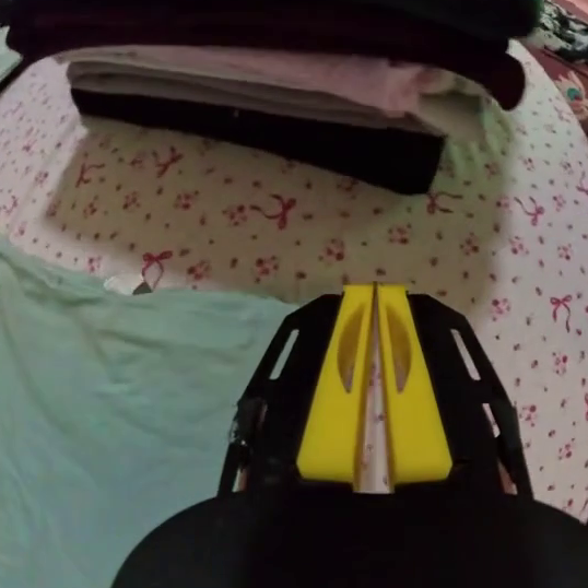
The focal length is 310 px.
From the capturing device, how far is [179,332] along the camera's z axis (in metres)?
0.20

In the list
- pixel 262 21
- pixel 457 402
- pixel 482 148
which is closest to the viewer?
pixel 457 402

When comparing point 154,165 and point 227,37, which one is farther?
point 154,165

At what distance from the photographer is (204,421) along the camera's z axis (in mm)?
193

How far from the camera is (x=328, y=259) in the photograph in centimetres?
21.0

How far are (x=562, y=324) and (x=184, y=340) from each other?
0.29 m

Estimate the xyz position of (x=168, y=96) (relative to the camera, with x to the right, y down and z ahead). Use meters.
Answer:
(-0.104, -0.147, 0.204)

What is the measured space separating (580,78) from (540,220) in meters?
0.54

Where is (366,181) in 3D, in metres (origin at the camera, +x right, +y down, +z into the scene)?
(0.053, -0.086, 0.220)

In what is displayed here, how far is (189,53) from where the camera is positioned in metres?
0.15

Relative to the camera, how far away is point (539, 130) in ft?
0.73

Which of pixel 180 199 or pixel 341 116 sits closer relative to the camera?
pixel 341 116

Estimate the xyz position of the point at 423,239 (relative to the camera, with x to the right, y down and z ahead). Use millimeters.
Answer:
(93, -40, 207)

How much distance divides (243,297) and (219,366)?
0.05 m

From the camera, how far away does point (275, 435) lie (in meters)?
0.07

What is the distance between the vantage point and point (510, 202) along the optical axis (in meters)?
0.21

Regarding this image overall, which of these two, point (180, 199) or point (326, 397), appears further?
point (180, 199)

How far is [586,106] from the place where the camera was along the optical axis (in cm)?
31.9

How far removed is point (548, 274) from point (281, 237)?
0.707ft

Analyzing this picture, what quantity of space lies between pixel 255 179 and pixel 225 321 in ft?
0.36

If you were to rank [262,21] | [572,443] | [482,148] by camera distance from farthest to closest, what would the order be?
[482,148] → [572,443] → [262,21]

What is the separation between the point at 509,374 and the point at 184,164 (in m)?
0.30

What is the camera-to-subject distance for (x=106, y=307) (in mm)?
218
